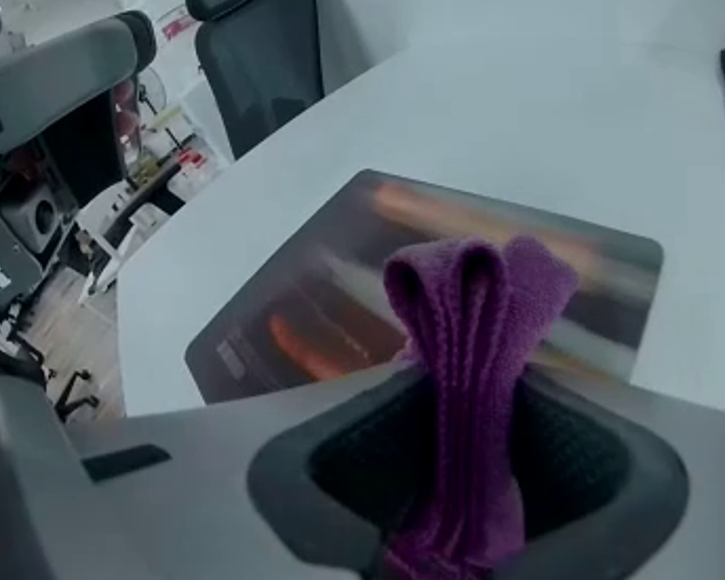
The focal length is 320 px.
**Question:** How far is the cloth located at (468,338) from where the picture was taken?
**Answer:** Somewhere near 9.8 cm.

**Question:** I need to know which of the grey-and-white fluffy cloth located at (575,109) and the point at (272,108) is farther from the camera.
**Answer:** The camera can't see the grey-and-white fluffy cloth from here.

